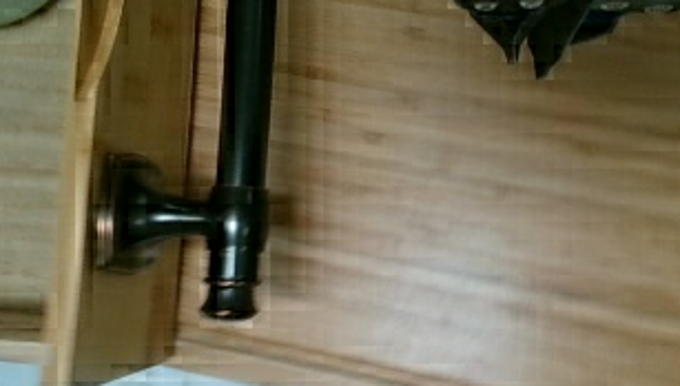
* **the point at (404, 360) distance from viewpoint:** 0.351m
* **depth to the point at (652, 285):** 0.329m
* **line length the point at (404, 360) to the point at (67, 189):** 0.180m
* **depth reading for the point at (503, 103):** 0.350m
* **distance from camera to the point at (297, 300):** 0.364m
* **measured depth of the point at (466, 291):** 0.347m
